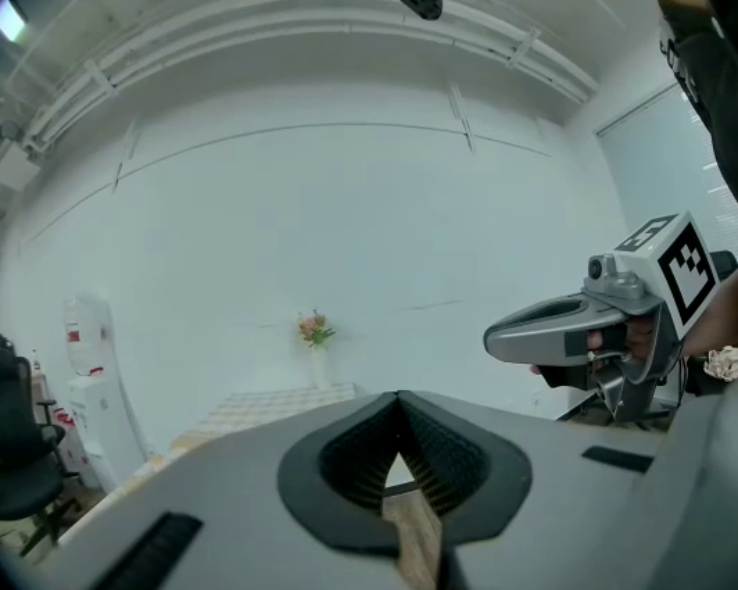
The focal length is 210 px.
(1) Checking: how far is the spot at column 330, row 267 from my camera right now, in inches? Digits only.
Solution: 39.1
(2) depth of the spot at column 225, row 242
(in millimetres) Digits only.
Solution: 957
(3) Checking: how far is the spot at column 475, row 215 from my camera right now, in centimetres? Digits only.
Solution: 107.8
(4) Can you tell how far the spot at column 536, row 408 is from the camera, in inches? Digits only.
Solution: 42.5
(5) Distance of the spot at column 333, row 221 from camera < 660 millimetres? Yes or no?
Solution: No.
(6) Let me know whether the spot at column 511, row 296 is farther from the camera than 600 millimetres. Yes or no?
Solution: Yes.
